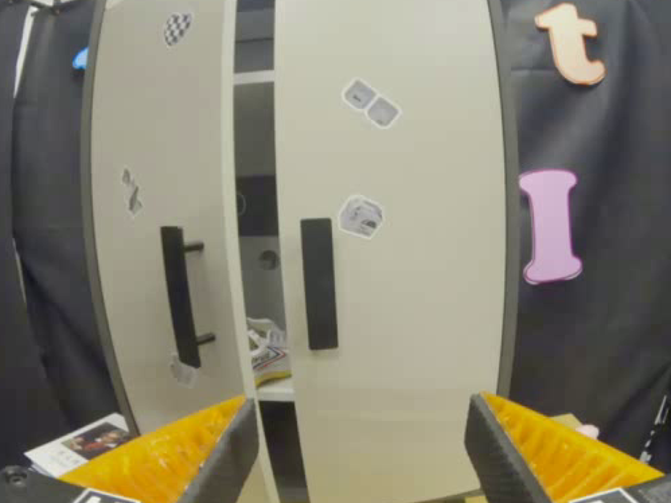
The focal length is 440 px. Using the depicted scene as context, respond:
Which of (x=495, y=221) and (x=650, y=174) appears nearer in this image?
(x=495, y=221)

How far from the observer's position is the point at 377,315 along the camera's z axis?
0.436m

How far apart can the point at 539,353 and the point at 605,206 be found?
0.470m

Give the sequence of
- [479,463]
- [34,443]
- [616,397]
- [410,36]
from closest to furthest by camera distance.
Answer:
1. [479,463]
2. [410,36]
3. [34,443]
4. [616,397]

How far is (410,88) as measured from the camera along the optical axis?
0.407 meters

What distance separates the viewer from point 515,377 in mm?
1026

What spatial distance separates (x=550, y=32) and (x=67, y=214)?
4.537 ft

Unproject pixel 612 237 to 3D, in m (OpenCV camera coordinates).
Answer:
(0.724, -0.036, 0.961)

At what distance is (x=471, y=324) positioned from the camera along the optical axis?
45.9 centimetres

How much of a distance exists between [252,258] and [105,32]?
0.514 meters

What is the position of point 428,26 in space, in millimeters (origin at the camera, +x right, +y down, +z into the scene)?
(99, -276, 399)

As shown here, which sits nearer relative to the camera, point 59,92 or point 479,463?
point 479,463

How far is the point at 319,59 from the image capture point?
15.16 inches

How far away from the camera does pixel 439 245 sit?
0.439 m

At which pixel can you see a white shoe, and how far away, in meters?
[264, 346], 0.584 meters

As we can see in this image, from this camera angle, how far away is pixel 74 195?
95.0cm

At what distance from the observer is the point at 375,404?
45.0 centimetres

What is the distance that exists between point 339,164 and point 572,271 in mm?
850
